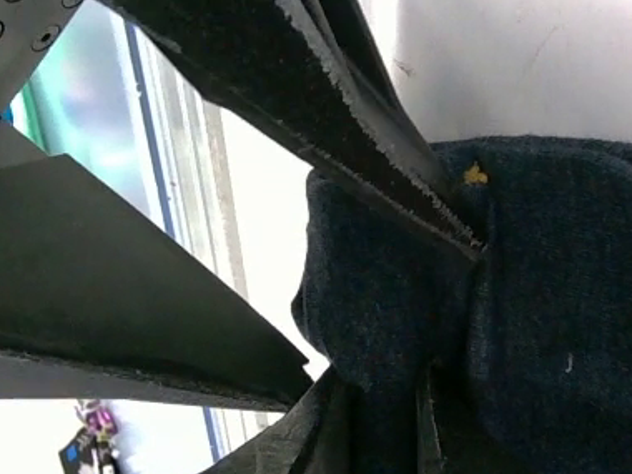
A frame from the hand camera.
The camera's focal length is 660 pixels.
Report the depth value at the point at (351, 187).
3.8 inches
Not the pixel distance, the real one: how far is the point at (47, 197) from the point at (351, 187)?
2.1 inches
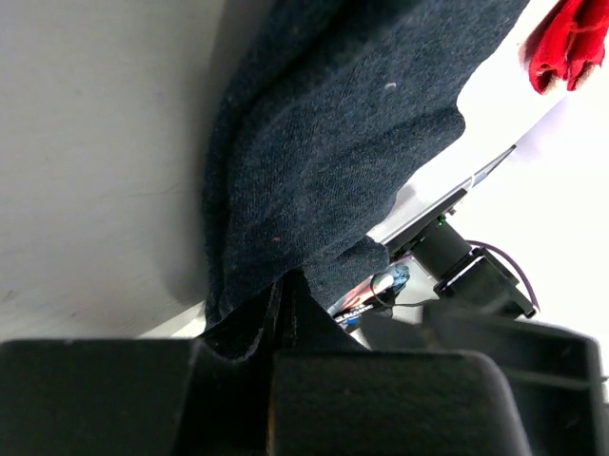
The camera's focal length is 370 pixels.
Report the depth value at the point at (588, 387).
6.4 inches
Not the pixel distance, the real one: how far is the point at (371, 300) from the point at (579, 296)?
16.1 inches
